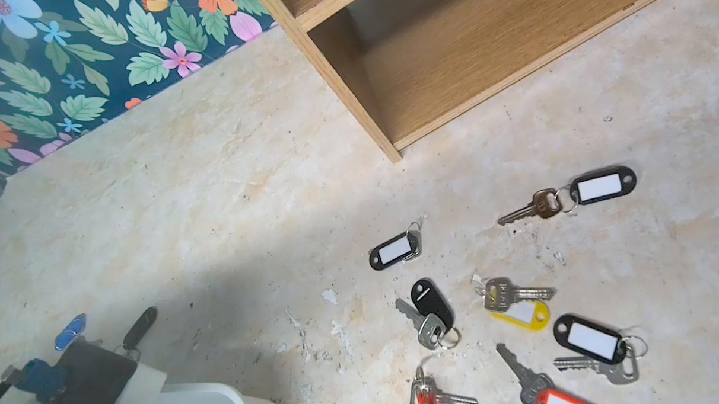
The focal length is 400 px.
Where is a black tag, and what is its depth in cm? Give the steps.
Location: (429, 303)
Edge pixels: (414, 283), (450, 329)
Apparent size = sqrt((450 - 414)**2 + (329 - 283)**2) = 58 px
Physical size ~ 4.7 cm
Depth = focal length * physical size / apparent size = 400 * 4.7 / 58 = 32.4 cm
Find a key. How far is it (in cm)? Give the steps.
Location: (544, 207)
Edge pixels: (497, 221), (558, 199)
Apparent size = sqrt((558 - 497)**2 + (221 - 199)**2) = 65 px
Physical size ~ 5.1 cm
Depth = focal length * physical size / apparent size = 400 * 5.1 / 65 = 31.4 cm
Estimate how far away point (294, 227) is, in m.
0.422
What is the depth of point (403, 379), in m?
0.318
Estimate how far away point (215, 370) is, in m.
0.394
